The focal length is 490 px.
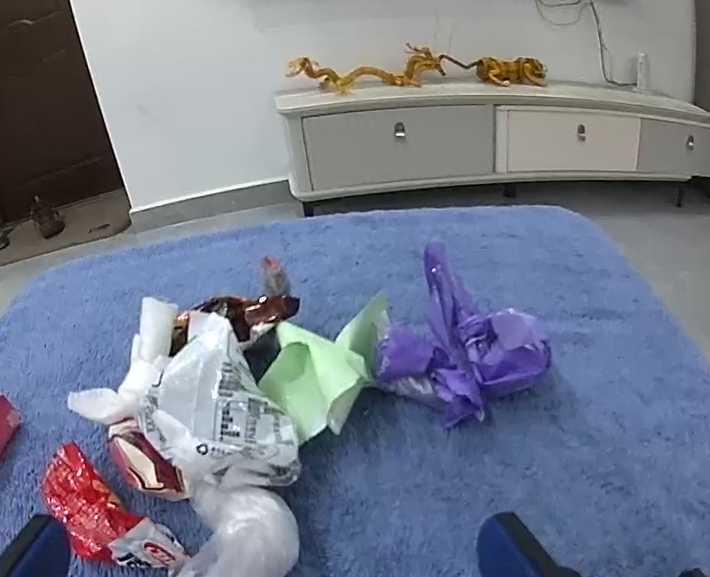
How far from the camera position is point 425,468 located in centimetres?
22.9

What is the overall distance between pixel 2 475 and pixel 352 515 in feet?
0.728

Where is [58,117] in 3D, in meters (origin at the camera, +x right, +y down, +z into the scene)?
(-1.342, -0.881, 1.904)

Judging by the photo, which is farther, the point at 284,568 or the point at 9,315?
the point at 9,315

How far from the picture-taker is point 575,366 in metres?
0.282

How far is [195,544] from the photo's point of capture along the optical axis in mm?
196

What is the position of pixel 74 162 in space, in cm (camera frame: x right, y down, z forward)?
(-131.9, -67.0, 203.6)

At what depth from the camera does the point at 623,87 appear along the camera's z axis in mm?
1675

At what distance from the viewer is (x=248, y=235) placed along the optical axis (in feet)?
1.496

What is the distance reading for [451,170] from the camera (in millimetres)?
1489

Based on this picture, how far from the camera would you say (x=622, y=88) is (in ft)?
5.455

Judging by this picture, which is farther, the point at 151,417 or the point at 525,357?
the point at 525,357

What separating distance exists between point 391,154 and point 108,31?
1019mm

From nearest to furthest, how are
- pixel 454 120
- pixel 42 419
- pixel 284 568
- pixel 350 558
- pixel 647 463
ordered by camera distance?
1. pixel 284 568
2. pixel 350 558
3. pixel 647 463
4. pixel 42 419
5. pixel 454 120

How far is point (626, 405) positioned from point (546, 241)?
19.3 centimetres

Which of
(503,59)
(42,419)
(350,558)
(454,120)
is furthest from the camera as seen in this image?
(503,59)

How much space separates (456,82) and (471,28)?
24.4 centimetres

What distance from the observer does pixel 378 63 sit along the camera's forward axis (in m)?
1.552

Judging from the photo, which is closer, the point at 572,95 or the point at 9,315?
the point at 9,315

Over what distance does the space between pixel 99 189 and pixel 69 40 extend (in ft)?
2.573

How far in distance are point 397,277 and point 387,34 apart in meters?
1.419

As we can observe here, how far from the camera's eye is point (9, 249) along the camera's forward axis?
1831mm

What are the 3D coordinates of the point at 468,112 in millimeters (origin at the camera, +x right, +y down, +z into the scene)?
(357, -541, 1399)
